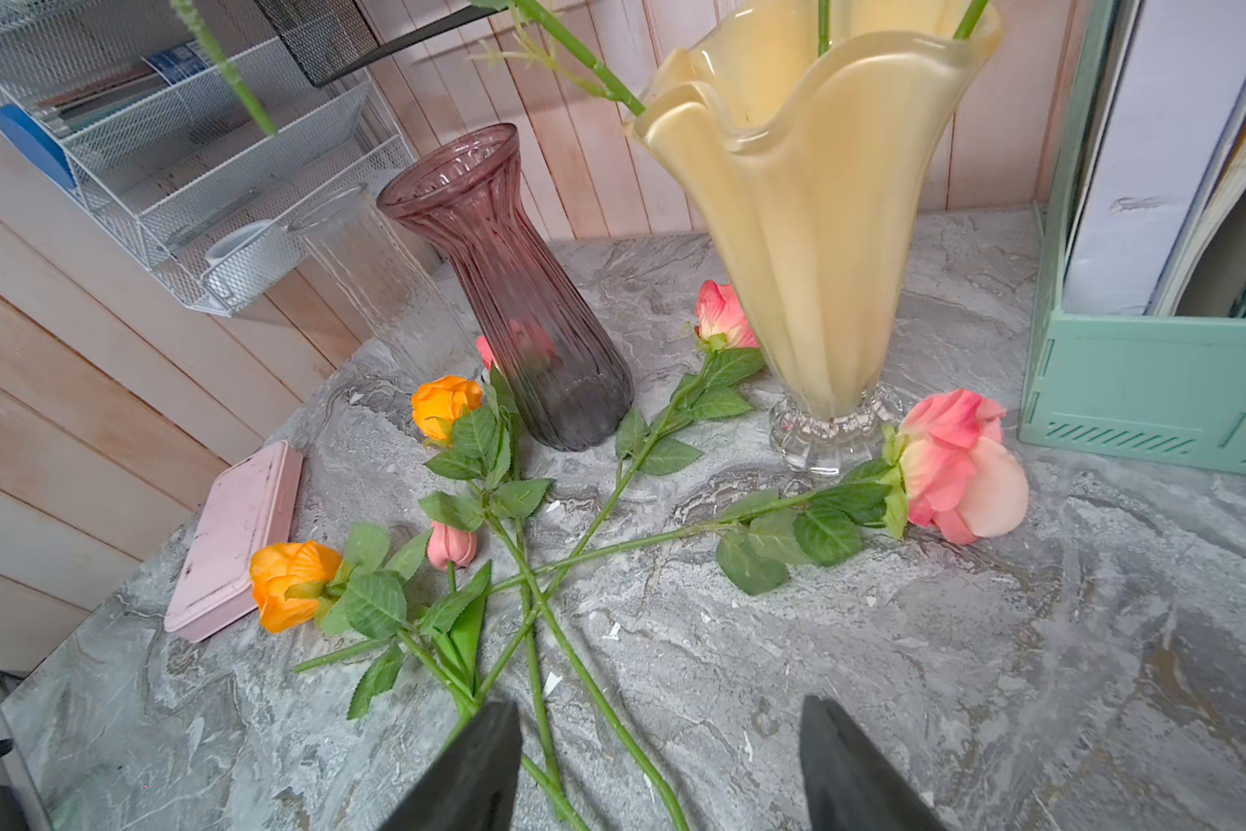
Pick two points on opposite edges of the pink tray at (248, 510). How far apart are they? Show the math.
Actual size ~ 20.7 cm
Edges: (202, 640), (275, 442)
Apparent size = sqrt((275 - 202)**2 + (640 - 442)**2) = 211 px
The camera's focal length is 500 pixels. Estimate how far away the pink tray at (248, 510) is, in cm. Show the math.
Depth = focal length * actual size / apparent size = 500 * 20.7 / 211 = 49.1 cm
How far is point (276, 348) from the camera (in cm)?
71.8
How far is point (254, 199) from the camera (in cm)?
62.9
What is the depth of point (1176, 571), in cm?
24.5
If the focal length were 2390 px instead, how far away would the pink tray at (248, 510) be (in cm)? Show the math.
Depth = focal length * actual size / apparent size = 2390 * 20.7 / 211 = 234.5 cm
